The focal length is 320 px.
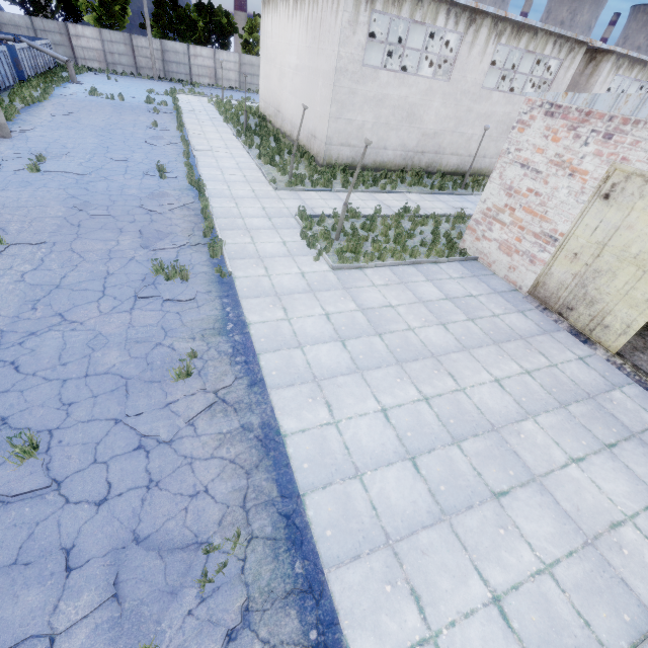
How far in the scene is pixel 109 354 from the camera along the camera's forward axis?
6.29 m

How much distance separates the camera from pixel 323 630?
3.73m

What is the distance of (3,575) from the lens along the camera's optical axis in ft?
12.0

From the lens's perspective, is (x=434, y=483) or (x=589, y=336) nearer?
(x=434, y=483)

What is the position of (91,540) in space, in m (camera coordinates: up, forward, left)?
(-2.70, 4.05, 2.90)

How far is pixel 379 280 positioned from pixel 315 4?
56.0ft

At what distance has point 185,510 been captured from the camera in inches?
175

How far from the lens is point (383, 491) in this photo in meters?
5.04

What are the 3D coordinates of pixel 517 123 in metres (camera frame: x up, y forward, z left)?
(6.30, 10.16, -6.08)

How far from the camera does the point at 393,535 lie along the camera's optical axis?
459cm

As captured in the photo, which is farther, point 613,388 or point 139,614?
point 613,388

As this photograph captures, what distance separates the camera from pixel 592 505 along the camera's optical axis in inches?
212

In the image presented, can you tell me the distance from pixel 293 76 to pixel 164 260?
1889cm

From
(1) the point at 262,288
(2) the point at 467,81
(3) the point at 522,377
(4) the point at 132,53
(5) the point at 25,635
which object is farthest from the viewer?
(4) the point at 132,53

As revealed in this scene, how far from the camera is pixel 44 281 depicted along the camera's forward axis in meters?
7.64

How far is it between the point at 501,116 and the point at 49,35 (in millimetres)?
44557

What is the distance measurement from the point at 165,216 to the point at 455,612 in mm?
12469

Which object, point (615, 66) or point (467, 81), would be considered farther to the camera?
point (615, 66)

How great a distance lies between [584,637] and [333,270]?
8684 millimetres

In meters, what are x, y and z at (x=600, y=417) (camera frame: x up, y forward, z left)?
(-2.00, 6.93, -5.93)

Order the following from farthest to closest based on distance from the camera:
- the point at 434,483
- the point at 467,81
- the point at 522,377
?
the point at 467,81 > the point at 522,377 > the point at 434,483

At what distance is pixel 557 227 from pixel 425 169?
13914 millimetres

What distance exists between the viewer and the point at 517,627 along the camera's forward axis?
13.1ft
